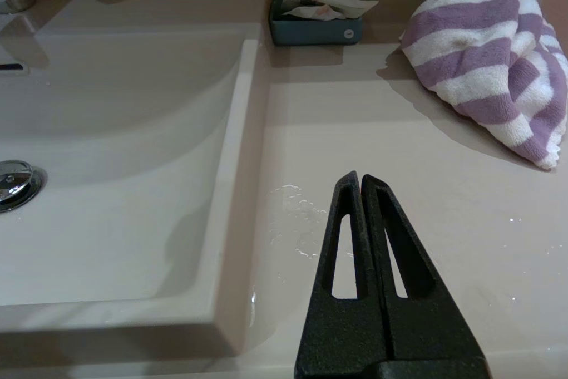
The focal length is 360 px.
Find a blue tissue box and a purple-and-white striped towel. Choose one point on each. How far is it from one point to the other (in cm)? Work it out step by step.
Blue tissue box: pixel (294, 31), depth ≈ 42.8 cm
Purple-and-white striped towel: pixel (482, 50), depth ≈ 32.4 cm
Gap in the image plane ≈ 19.5 cm
Depth gap = 42.8 - 32.4 = 10.4 cm
Straight-line distance = sqrt(gap in the image plane^2 + depth gap^2) = sqrt(19.5^2 + 10.4^2) = 22.1 cm
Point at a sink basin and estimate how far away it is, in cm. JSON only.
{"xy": [128, 117], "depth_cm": 41.3}
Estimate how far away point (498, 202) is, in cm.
30.6
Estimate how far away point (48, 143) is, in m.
0.432
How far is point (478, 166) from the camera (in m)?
0.332
